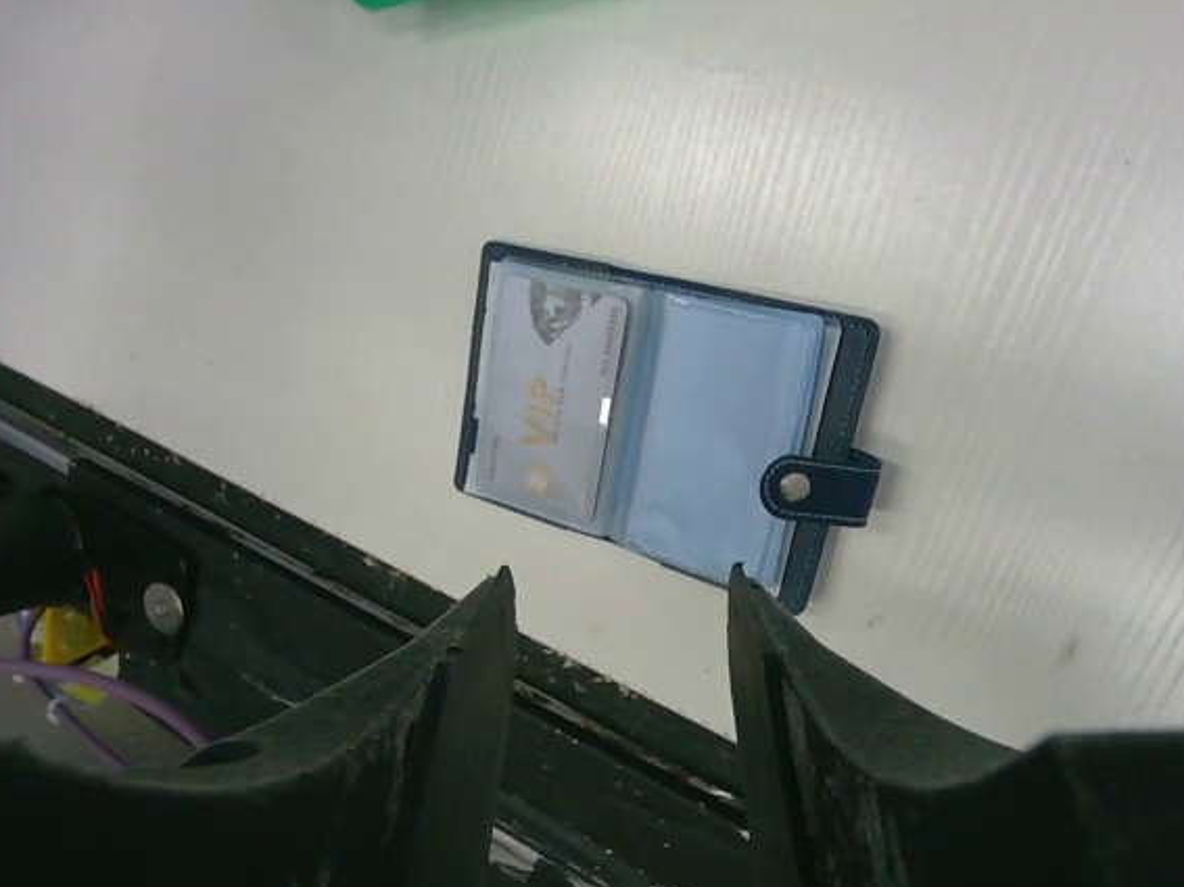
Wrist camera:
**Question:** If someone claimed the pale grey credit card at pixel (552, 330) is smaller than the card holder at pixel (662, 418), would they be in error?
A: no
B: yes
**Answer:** A

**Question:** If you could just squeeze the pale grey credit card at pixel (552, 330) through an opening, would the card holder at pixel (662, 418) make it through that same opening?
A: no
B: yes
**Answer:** A

